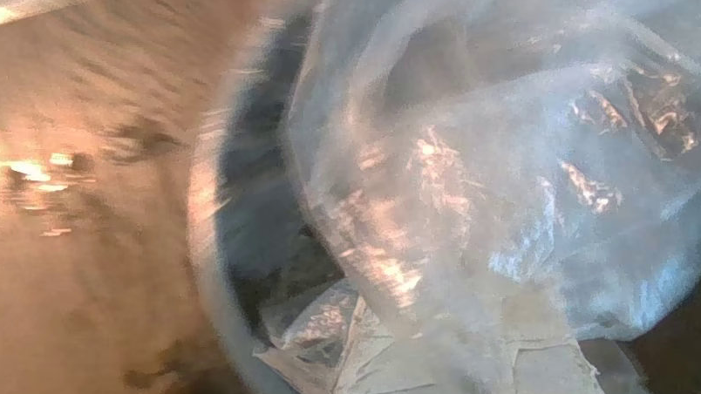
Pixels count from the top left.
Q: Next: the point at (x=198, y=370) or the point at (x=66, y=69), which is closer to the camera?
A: point at (x=66, y=69)
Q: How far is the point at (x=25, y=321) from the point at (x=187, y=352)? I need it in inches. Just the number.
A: 6
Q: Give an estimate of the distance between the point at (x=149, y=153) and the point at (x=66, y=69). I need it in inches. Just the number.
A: 3
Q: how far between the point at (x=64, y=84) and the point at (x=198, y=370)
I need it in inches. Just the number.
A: 11
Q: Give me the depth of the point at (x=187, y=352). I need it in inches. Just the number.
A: 22
